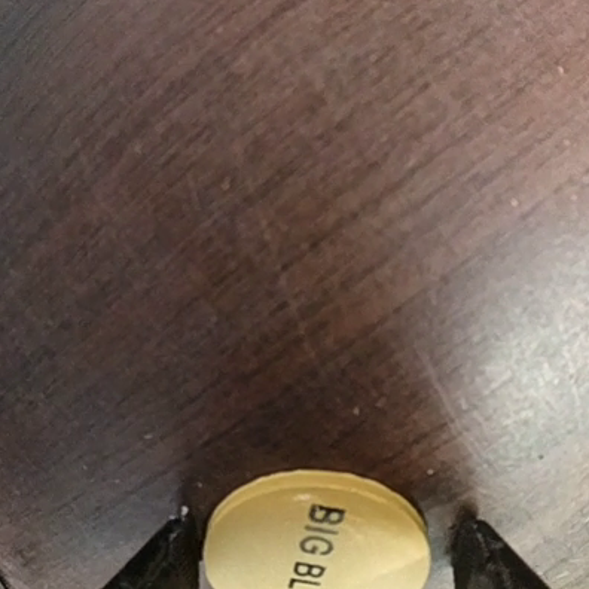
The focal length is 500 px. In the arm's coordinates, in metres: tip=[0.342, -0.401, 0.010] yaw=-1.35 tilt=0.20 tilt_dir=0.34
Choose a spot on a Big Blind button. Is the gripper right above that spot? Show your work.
Big Blind button: at (317, 557)
Going straight down, the gripper lands at: (327, 548)
Offset right in the picture ≈ -0.002 m
Offset up in the picture ≈ 0.001 m
Picture right, in the arm's axes = (cos(yaw), sin(yaw)) = (cos(-1.35), sin(-1.35)) = (0.219, -0.976)
Picture up, in the arm's axes = (-sin(yaw), cos(yaw)) = (0.976, 0.219)
Move = offset right × picture right + offset up × picture up = -0.002 × (0.219, -0.976) + 0.001 × (0.976, 0.219) = (0.001, 0.002) m
Target = tip + move = (0.342, -0.401) + (0.001, 0.002) = (0.343, -0.399) m
Distance to move = √(0.001² + 0.002²) = 0.002 m
Lined up (within 0.02 m)? 0.002 < 0.02, so yes
